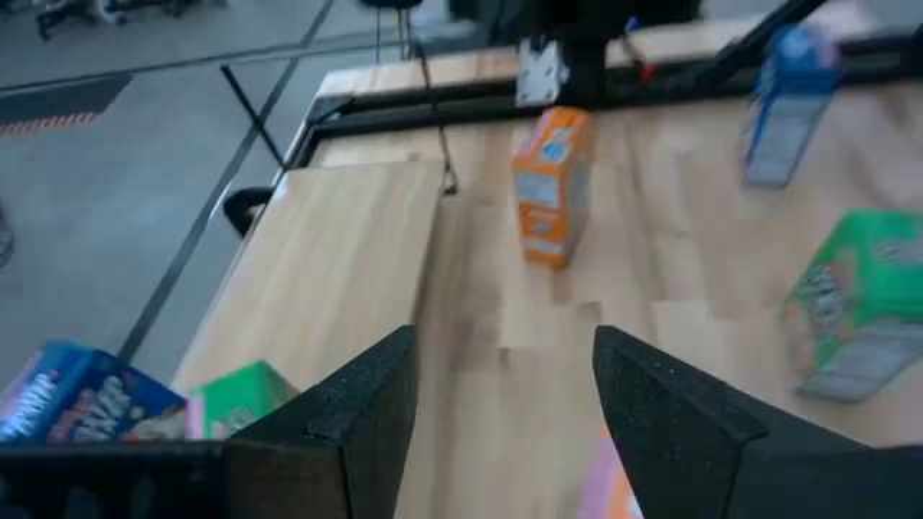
Describe the move, relative to the hand, that would put the fingertips at the blue box seen at (x=799, y=74). [m] Reply in plain English. Answer: Estimate: 0.258 m to the right, 0.072 m up and 0.307 m forward.
How far is the green cereal box seen at (x=251, y=391) from the end of the gripper fingers? [m] Reply in plain English. Answer: The green cereal box seen at (x=251, y=391) is 0.170 m away.
